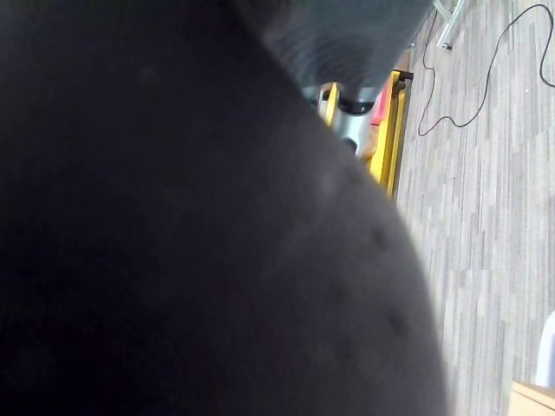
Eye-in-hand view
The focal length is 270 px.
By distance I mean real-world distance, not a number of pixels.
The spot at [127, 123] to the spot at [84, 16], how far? 36 mm
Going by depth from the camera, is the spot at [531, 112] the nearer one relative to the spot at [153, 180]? no
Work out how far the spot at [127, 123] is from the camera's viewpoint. 84 mm
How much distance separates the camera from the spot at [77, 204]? 76 mm
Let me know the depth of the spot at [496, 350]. 918 mm
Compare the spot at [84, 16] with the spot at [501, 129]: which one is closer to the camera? the spot at [84, 16]
